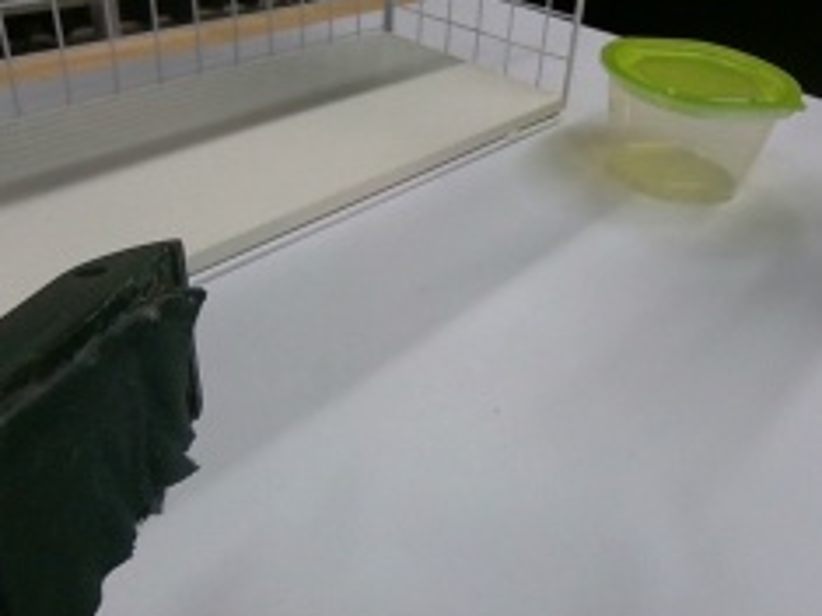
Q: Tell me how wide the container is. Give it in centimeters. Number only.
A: 8.2
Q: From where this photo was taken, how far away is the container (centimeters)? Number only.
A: 38.6
